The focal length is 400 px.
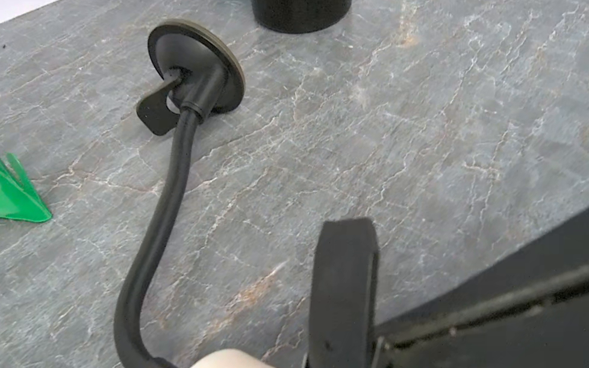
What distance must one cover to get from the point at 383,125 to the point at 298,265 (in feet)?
0.388

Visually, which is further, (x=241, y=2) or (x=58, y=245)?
(x=241, y=2)

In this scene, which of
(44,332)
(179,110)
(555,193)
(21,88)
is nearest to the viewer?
(44,332)

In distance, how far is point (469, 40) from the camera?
0.343m

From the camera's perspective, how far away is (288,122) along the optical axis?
0.976 feet

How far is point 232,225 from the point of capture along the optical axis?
0.791ft

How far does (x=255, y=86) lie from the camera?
12.97 inches

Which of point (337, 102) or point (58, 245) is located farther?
point (337, 102)

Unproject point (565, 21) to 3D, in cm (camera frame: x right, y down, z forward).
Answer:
(22.0, -12.0, 34.7)

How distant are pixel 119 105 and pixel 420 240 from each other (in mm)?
247

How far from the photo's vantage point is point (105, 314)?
210 mm

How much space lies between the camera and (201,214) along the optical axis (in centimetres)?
25.0

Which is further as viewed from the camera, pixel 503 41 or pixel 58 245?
pixel 503 41

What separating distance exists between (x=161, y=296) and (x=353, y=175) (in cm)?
13.3

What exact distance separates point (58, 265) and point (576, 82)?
36.1 centimetres

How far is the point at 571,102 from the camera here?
28.4 centimetres

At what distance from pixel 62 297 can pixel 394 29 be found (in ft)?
1.029

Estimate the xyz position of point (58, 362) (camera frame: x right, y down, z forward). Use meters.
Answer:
(-0.118, 0.084, 0.195)

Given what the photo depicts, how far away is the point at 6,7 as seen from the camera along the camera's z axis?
457 millimetres

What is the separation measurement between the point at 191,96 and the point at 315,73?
0.336ft

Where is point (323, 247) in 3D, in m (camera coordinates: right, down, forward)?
(0.007, 0.013, 0.089)

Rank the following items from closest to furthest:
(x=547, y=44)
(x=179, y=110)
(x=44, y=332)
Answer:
(x=44, y=332) < (x=179, y=110) < (x=547, y=44)

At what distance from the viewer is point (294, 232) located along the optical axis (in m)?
0.234
